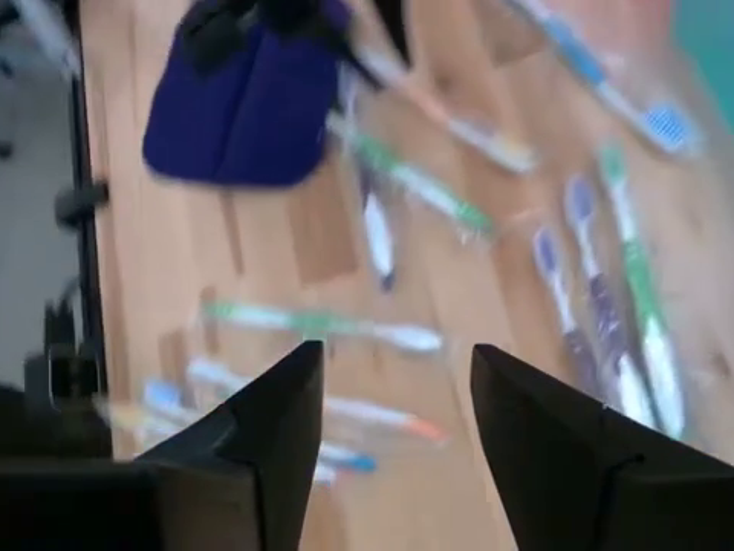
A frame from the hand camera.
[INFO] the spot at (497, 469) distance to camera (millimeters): 91
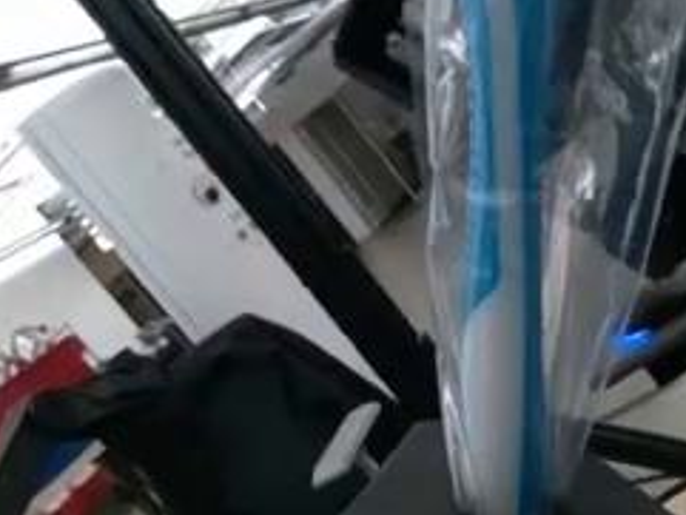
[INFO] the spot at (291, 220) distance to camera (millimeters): 667
